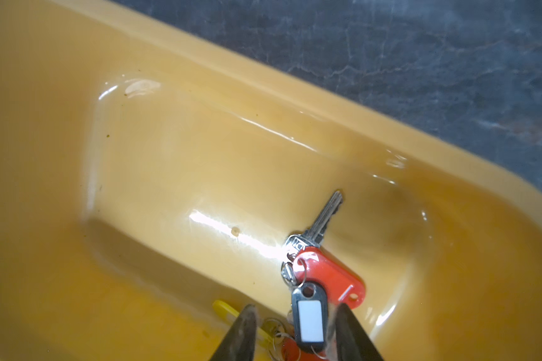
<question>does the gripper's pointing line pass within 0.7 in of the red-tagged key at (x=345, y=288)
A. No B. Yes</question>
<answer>A</answer>
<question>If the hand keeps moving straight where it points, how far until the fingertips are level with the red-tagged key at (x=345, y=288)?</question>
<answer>1.1 in</answer>
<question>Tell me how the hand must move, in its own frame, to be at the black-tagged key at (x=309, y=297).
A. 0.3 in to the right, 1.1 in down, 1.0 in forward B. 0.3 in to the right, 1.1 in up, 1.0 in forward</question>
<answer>A</answer>
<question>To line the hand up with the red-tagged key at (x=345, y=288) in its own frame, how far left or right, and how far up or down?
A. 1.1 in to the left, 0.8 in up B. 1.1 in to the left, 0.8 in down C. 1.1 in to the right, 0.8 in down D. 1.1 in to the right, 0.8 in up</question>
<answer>C</answer>
